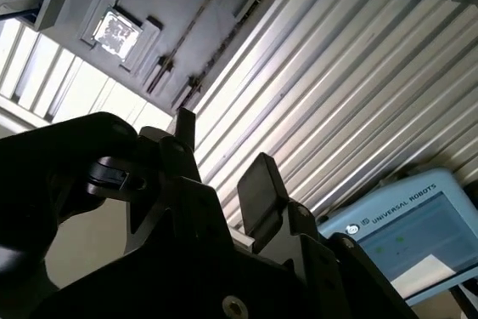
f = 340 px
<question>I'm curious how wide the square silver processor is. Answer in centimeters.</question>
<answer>3.7</answer>
